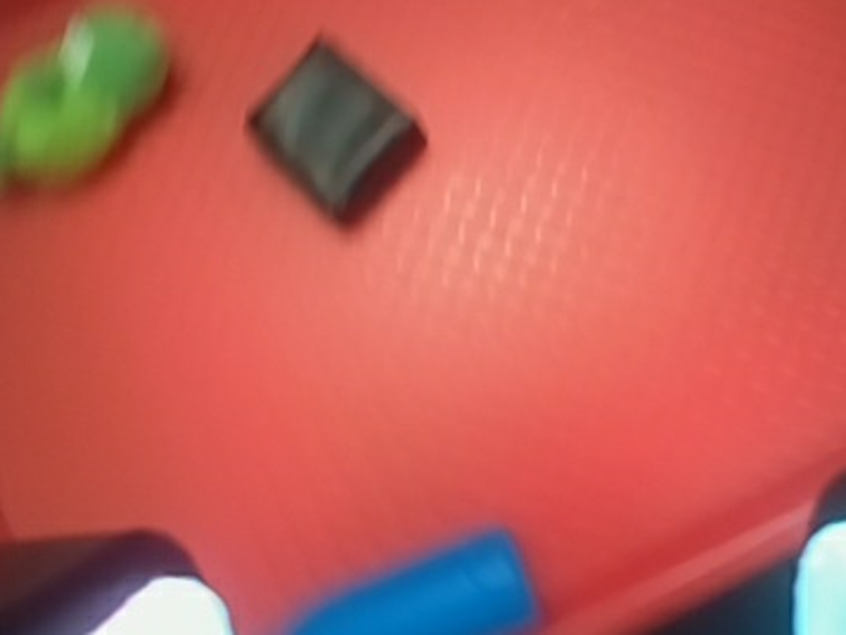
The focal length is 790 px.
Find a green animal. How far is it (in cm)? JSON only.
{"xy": [69, 103], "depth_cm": 26.6}
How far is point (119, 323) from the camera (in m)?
0.281
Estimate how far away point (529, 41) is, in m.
0.292
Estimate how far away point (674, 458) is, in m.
0.276
